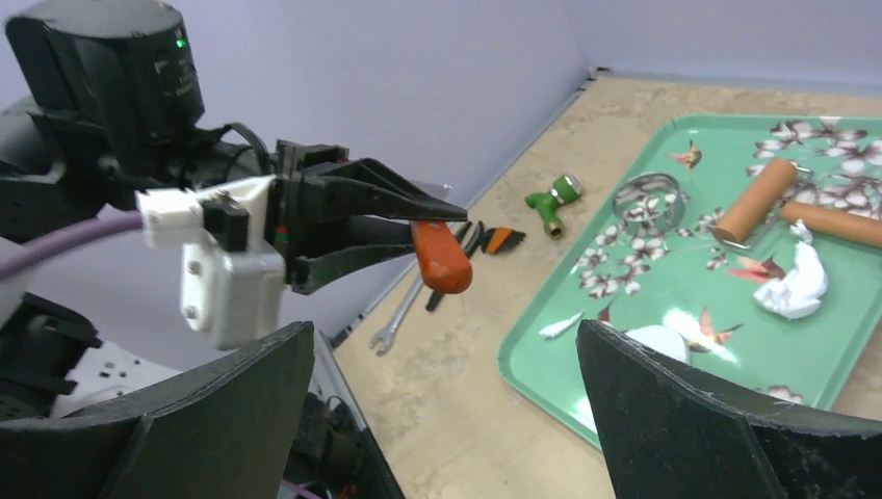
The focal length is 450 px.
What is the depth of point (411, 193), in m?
0.32
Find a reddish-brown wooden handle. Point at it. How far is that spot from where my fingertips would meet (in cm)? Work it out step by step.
Where the fingertips would meet: pixel (443, 335), depth ≈ 14.8 cm
Reddish-brown wooden handle: pixel (445, 265), depth ≈ 22.1 cm
Ahead = object depth - fingertip depth = 22.1 - 14.8 = 7.3 cm
Right of the fingertips ≈ 0.0 cm
Down from the fingertips ≈ -2.1 cm
Straight-line distance = sqrt(ahead^2 + right^2 + down^2) = sqrt(7.3^2 + 0.0^2 + (-2.1)^2) = 7.6 cm
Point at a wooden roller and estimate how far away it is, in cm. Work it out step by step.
Pixel: (745, 215)
Edges: (724, 240), (791, 163)
Size in the image = sqrt((791 - 724)^2 + (240 - 163)^2) = 102 px
True size ≈ 11.2 cm
Depth = focal length * true size / size in the image = 450 * 11.2 / 102 = 49.4 cm
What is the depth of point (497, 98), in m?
0.83
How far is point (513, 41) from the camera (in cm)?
80.2
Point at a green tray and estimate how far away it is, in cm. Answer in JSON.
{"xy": [785, 358], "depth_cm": 39.7}
